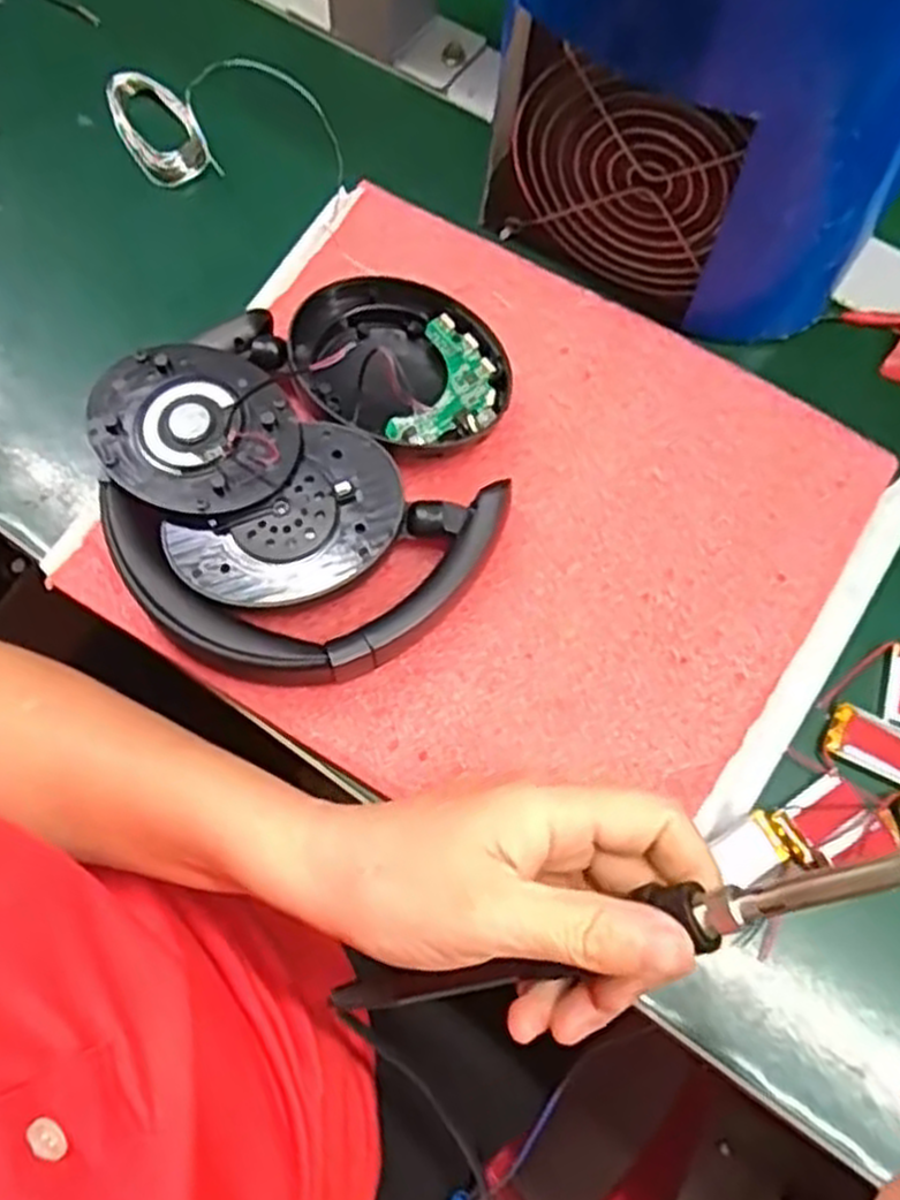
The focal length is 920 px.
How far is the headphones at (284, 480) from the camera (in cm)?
36.0
